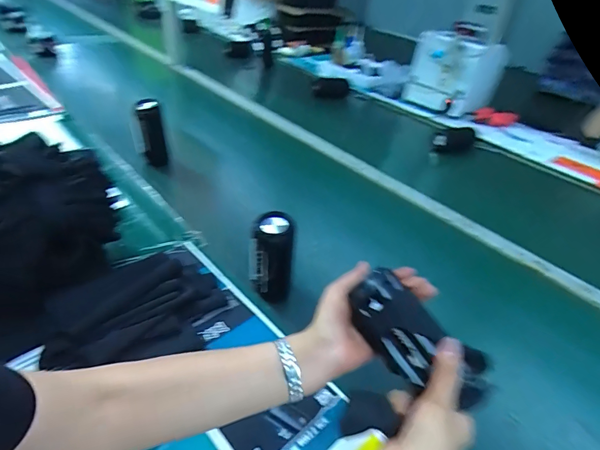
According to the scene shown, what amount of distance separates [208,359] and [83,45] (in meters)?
1.263

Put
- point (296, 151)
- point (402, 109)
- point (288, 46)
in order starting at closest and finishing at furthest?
point (296, 151), point (402, 109), point (288, 46)

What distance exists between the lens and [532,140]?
4.359ft

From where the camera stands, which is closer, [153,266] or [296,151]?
[153,266]

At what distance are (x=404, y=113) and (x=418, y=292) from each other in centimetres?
107.4

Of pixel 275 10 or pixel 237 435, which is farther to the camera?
pixel 275 10

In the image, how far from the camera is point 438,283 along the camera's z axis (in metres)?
0.849

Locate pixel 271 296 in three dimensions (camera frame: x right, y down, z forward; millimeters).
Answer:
(-45, 113, 600)

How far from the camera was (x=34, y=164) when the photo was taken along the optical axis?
1.610 ft

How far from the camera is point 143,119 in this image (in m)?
0.837

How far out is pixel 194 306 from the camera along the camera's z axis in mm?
549

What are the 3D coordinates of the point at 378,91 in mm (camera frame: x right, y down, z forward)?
(296, -502, 1430)

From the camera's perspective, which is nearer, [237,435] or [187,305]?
[237,435]

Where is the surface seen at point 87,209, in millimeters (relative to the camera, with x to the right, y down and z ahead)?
(-286, -22, 513)

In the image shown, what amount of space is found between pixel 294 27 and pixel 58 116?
4.488 ft

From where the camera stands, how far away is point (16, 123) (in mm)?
871

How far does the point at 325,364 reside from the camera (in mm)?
388

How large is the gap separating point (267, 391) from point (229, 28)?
164.7 cm

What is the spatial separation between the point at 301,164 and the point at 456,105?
616 mm

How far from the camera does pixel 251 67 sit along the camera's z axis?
5.591ft

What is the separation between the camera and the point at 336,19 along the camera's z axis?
7.279 feet

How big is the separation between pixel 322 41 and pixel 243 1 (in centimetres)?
65.1

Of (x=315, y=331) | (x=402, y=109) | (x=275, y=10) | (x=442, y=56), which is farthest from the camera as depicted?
(x=275, y=10)
